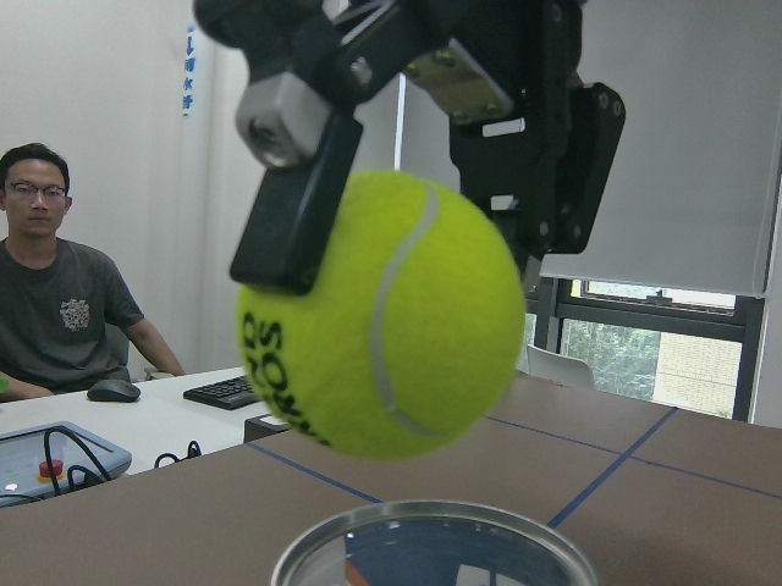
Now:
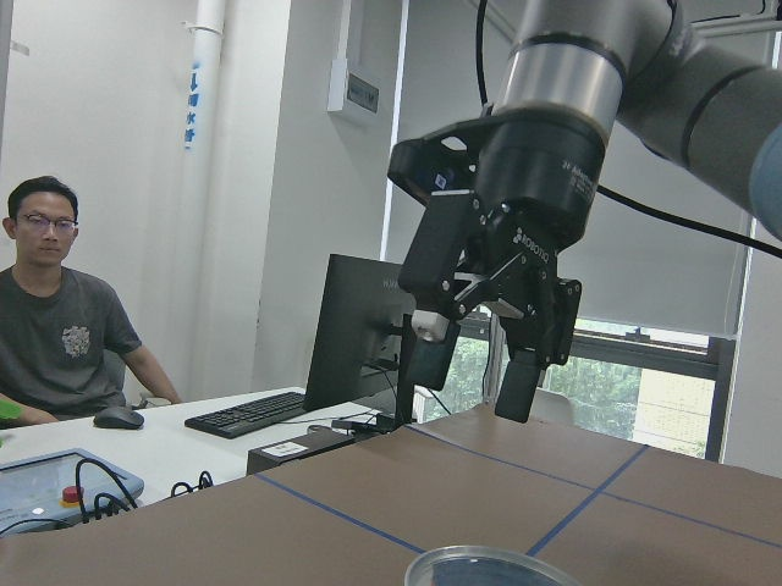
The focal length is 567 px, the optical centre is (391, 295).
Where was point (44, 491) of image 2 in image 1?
[24, 466]
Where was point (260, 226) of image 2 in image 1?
hidden
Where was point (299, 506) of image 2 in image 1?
[292, 476]
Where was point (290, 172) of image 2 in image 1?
hidden
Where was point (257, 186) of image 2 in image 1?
hidden
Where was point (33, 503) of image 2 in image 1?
[10, 479]
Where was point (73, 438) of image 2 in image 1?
[64, 412]
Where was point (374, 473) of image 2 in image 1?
hidden
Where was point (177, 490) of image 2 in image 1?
[163, 461]
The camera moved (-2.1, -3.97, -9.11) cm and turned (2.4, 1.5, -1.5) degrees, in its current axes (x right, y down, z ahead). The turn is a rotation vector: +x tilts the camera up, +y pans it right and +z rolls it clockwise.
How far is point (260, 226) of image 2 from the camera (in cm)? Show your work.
Same point in image 1: hidden, so can't triangulate
Depth: about 249.4 cm
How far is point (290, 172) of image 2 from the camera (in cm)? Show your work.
Same point in image 1: hidden, so can't triangulate
Depth: about 254.5 cm
